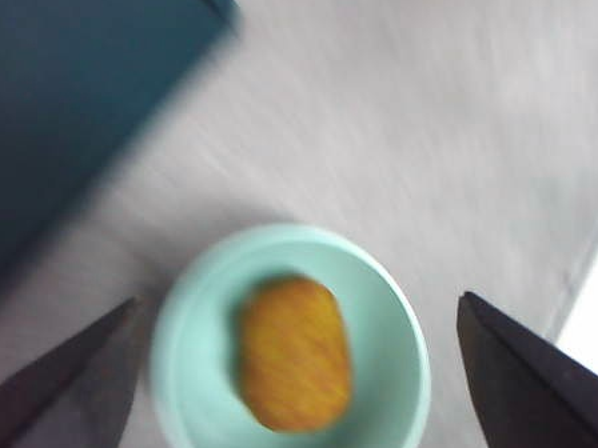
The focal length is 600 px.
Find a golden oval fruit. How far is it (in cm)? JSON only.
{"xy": [294, 354], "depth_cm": 28.1}
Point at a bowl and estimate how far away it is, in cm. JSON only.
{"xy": [186, 367], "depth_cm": 29.6}
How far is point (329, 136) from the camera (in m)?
0.371
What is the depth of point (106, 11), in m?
0.368
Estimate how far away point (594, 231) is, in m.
0.384
